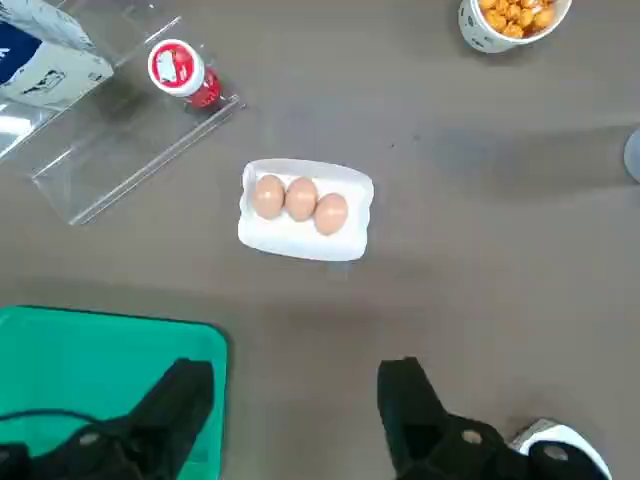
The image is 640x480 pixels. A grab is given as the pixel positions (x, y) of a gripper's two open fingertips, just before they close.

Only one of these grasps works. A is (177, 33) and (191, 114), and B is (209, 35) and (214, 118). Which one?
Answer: A

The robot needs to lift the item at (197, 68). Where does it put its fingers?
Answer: [[164, 102], [203, 47]]

